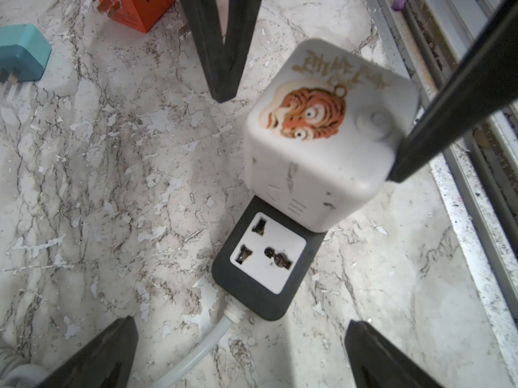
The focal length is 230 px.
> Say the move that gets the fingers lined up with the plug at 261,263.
13 mm right / 0 mm up.
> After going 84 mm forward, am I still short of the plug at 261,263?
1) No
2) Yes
1)
